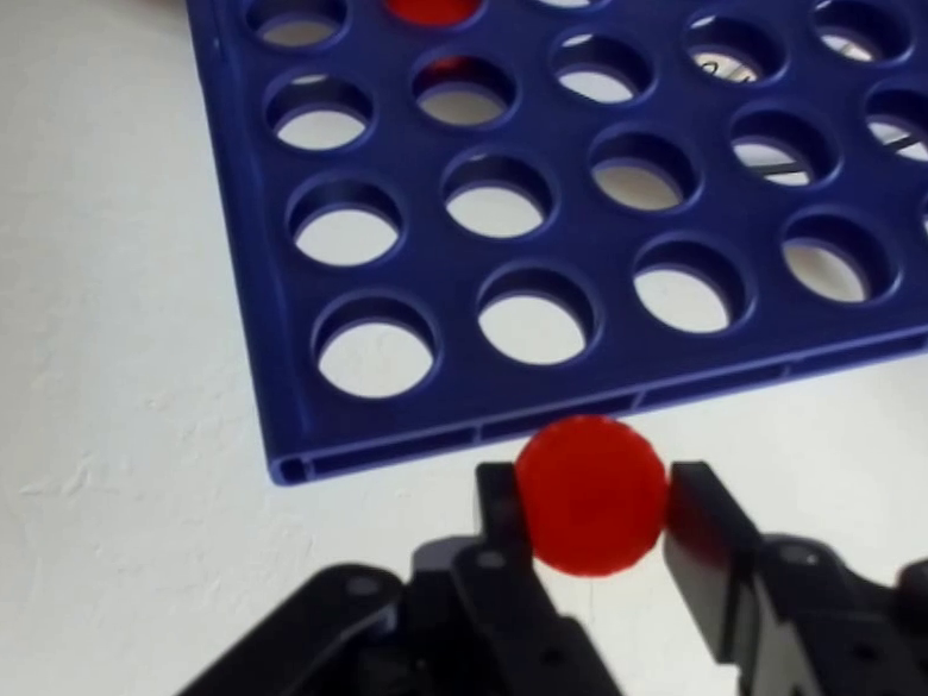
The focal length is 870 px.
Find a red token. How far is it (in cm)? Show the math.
Position in the image: (590, 489)
Endpoints: (576, 417), (615, 574)
Span in the image = √((615 - 576)² + (574 - 417)²) = 162 px
True span ≈ 2.9 cm
Depth = focal length · true span / span in the image = 870 · 2.9 / 162 = 15.6 cm
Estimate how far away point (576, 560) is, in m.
0.157
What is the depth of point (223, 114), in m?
0.201
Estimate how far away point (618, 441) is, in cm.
16.2
